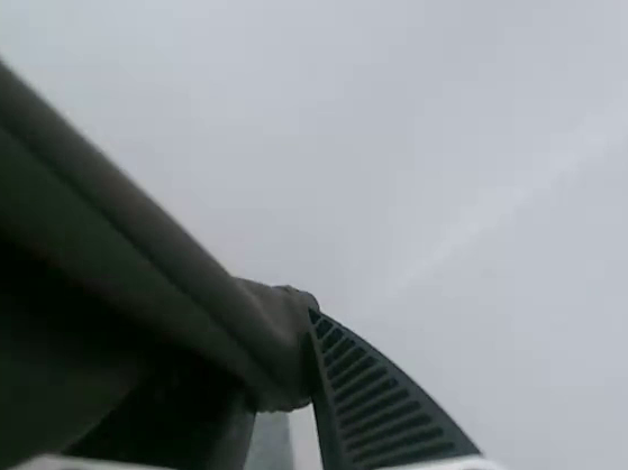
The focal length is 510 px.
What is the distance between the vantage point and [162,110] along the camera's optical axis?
1.903 ft

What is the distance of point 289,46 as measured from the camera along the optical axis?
1.832 ft

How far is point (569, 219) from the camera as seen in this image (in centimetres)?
53.0

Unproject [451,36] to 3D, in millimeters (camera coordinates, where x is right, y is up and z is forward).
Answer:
(147, 214, 544)

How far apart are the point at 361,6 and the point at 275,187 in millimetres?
229

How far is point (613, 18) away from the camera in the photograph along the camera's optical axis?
0.497 metres

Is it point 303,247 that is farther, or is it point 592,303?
point 303,247

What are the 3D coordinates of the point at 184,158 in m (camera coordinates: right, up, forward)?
(-0.154, 0.091, 0.604)

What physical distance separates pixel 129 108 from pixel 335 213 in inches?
10.71

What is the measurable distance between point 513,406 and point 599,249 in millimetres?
176

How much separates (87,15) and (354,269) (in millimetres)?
428

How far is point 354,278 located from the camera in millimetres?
676

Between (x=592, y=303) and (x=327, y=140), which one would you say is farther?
(x=327, y=140)

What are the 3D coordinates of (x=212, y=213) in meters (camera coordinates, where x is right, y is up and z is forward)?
(-0.127, 0.027, 0.636)

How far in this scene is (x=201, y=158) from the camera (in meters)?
0.607

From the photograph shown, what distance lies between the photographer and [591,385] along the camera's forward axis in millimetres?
469

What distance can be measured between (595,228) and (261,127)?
37.3 cm

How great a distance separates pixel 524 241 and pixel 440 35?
242mm

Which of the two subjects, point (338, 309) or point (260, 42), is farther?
point (338, 309)

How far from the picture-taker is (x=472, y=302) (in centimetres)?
58.3

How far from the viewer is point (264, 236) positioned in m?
0.653
